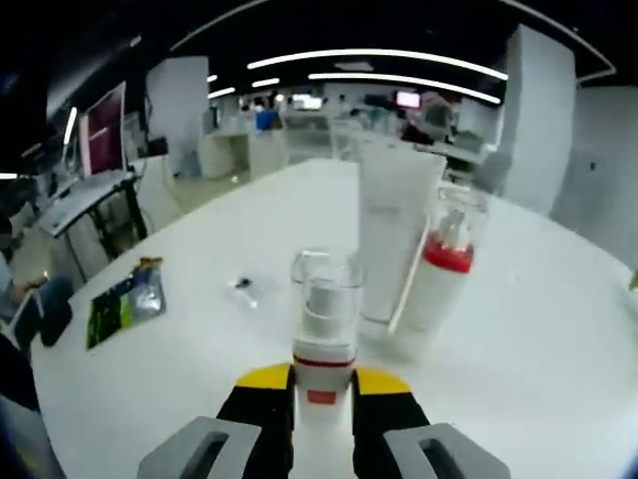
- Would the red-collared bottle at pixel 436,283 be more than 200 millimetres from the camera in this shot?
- no
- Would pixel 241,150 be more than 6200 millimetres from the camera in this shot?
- no
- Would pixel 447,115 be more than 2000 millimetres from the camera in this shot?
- yes
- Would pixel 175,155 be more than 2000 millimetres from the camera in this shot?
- yes
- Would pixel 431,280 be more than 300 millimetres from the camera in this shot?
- no
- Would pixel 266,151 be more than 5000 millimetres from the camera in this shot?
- no
